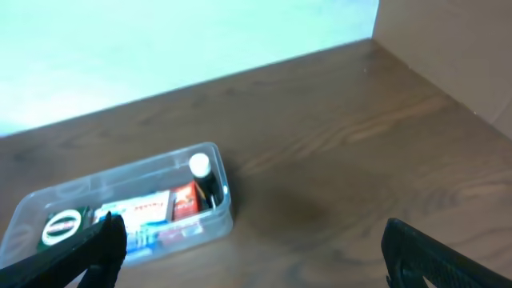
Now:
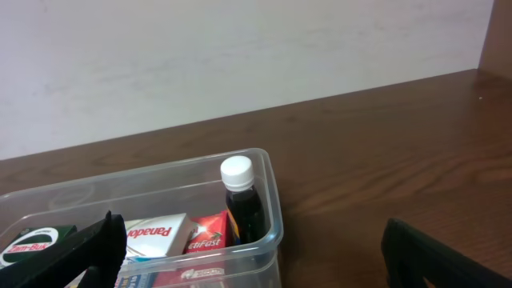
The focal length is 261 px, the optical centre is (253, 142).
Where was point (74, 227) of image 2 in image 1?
[88, 207]
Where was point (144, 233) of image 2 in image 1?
[145, 206]
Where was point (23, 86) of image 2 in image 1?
out of view
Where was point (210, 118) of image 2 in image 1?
[160, 91]
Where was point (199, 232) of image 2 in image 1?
[179, 198]
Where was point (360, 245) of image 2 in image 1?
[276, 190]
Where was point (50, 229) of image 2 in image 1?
[70, 211]
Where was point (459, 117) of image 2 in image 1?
[349, 88]
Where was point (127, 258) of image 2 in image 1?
[141, 223]
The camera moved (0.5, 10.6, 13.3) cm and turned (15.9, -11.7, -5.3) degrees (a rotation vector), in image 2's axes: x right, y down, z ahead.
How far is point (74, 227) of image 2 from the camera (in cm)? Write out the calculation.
Same point in image 1: (88, 207)
Lens distortion: small
Corrected for the turn = (88, 207) rotated by (-15.9, 11.7, 5.3) degrees = (134, 266)
Disparity in x = 134 - 74 = 60 px
Pixels from centre = 134 - 253 = -119 px
Depth = (focal length * move right - pixels from centre * move ahead) / disparity = (261 * 0.5 - (-119) * 13.3) / 60 = (130.5 - (-1582.7)) / 60 = 1713.2 / 60 = 28.6 cm
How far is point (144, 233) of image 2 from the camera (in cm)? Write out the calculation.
Same point in image 1: (145, 206)
Lens distortion: small
Corrected for the turn = (145, 206) rotated by (-15.9, 11.7, 5.3) degrees = (187, 275)
Disparity in x = 187 - 144 = 43 px
Pixels from centre = 187 - 253 = -66 px
Depth = (focal length * move right - pixels from centre * move ahead) / disparity = (261 * 0.5 - (-66) * 13.3) / 43 = (130.5 - (-877.8)) / 43 = 1008.3 / 43 = 23.4 cm
